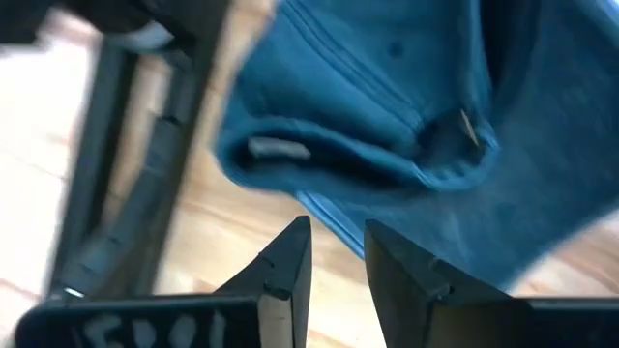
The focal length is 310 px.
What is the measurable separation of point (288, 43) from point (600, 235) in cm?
20.5

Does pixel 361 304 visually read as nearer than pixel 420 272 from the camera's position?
No

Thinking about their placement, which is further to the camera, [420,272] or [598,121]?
[598,121]

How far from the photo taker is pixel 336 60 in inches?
7.15

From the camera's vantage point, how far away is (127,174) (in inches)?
8.68

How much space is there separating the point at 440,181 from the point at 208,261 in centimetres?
16.0

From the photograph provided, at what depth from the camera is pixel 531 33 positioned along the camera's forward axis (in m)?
0.16

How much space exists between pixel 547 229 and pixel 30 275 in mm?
367

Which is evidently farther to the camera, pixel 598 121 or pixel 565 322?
pixel 598 121

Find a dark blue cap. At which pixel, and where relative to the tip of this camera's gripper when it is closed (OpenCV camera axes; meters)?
[406, 116], offset (0.045, -0.055, 0.073)

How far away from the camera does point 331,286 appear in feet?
0.67

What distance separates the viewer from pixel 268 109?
18.8 centimetres

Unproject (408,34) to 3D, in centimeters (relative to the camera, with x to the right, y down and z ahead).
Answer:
(5.5, -8.1, 17.7)

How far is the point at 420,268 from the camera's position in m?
0.07

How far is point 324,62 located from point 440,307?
0.513 feet

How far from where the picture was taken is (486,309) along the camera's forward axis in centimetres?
4.4

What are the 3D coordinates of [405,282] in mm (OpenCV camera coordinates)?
(21, 24, 70)

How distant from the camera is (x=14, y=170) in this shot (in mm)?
234
